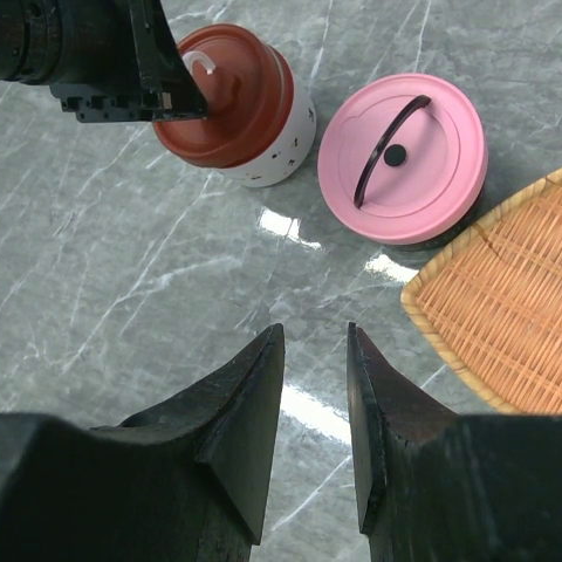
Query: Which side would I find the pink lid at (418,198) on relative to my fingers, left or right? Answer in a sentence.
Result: For the pink lid at (418,198), it's right.
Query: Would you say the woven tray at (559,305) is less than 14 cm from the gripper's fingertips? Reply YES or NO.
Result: NO
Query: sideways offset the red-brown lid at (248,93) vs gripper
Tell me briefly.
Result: 6.0 cm to the left, approximately.
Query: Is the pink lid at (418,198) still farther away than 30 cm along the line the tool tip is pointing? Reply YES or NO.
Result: NO
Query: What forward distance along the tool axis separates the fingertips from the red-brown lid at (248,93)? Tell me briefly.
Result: Roughly 26.1 cm ahead of the tips.
